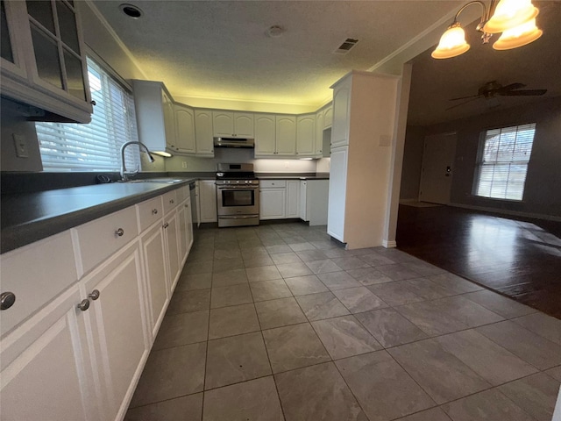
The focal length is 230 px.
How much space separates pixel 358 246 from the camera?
118 inches

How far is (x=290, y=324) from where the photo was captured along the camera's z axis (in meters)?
1.52

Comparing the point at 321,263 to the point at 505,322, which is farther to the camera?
the point at 321,263

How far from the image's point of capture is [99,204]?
29.3 inches

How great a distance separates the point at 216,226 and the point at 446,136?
6.92 m

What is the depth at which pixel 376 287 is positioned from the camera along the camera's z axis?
6.57 feet

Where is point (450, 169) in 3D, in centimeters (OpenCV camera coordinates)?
(487, -116, 646)

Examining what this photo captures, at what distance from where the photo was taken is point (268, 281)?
211 cm

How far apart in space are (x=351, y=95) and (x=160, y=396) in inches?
119

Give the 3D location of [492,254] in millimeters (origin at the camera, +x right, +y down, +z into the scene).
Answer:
(2571, 538, 2748)

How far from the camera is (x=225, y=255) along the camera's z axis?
2.75 m

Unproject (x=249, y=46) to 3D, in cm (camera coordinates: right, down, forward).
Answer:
(-36, -191, 263)

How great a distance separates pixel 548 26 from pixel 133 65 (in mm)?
4710

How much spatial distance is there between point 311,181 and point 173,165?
258 cm

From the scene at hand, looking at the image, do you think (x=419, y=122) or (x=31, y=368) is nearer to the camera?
(x=31, y=368)

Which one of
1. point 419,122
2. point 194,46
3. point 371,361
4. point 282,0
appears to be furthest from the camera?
point 419,122

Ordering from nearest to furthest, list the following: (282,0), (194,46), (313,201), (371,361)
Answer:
(371,361)
(282,0)
(194,46)
(313,201)

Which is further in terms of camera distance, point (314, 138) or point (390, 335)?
point (314, 138)

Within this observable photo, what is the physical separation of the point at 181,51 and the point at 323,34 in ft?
5.55

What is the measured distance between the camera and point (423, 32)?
7.74 ft

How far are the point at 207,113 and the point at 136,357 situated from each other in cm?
398

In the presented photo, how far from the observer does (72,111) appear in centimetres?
116

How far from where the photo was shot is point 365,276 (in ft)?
7.22
